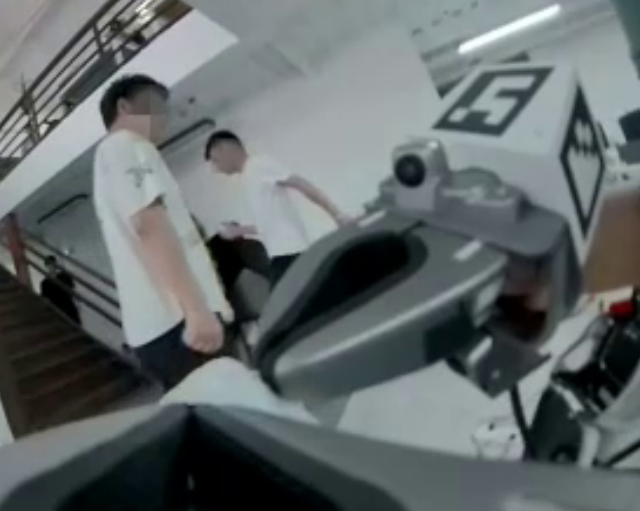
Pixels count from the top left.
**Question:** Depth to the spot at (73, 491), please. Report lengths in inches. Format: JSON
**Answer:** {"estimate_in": 1.9}

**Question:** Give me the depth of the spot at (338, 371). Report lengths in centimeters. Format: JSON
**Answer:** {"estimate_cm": 13.0}

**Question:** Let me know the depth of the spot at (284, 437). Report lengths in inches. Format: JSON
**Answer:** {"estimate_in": 3.5}

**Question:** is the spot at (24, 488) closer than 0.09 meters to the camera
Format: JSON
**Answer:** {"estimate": true}

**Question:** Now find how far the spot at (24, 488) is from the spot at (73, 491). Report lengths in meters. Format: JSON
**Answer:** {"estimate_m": 0.010}

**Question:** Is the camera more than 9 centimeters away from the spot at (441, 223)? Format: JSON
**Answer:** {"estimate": true}

